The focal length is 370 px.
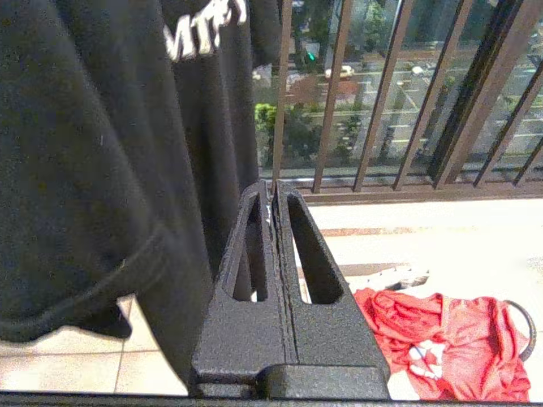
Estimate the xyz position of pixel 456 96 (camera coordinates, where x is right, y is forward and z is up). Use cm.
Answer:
(48.3, 102.8, 28.1)

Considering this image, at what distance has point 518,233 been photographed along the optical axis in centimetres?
126.2

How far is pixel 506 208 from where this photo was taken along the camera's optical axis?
1.216 m

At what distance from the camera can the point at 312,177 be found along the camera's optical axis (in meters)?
1.149

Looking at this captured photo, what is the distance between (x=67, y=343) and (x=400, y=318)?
0.935 metres

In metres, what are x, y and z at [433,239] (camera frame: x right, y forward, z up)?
(0.514, 1.245, -0.115)

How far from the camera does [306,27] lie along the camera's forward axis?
83.5cm

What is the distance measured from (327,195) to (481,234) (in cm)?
52.2

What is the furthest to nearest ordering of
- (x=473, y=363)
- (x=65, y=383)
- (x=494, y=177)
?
(x=494, y=177), (x=65, y=383), (x=473, y=363)

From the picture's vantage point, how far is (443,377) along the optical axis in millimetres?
740

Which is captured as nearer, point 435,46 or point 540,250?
point 435,46

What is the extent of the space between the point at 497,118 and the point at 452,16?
1.147 ft

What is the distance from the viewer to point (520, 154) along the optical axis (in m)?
1.181

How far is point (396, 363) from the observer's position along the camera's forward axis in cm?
76.7

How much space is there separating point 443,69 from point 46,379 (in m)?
1.333

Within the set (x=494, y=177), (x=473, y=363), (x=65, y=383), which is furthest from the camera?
(x=494, y=177)

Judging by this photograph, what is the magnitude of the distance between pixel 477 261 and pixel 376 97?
748mm

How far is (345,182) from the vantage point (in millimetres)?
1178

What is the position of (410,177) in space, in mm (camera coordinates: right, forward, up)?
(431, 1210, 84)

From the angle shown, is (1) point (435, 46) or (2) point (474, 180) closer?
(1) point (435, 46)

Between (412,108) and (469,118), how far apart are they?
0.501ft

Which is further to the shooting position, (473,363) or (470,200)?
(470,200)

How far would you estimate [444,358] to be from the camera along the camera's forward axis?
0.762 meters
